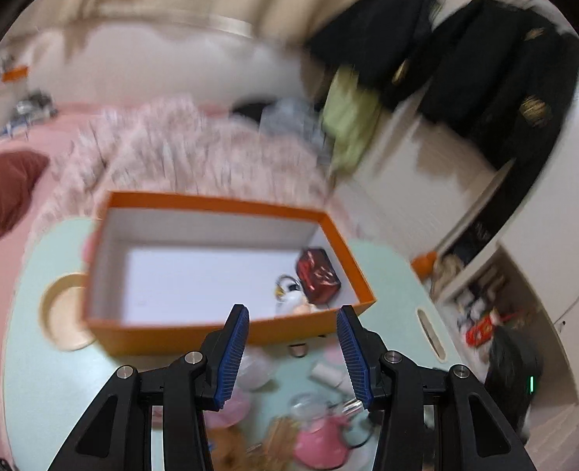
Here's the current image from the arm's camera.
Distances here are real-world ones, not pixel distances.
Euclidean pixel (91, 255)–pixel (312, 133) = 48.5 inches
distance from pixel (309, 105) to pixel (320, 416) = 63.3 inches
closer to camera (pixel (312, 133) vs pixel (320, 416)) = pixel (320, 416)
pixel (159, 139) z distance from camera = 21.9 inches
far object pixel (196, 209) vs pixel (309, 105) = pixel (309, 105)
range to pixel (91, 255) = 5.0 inches
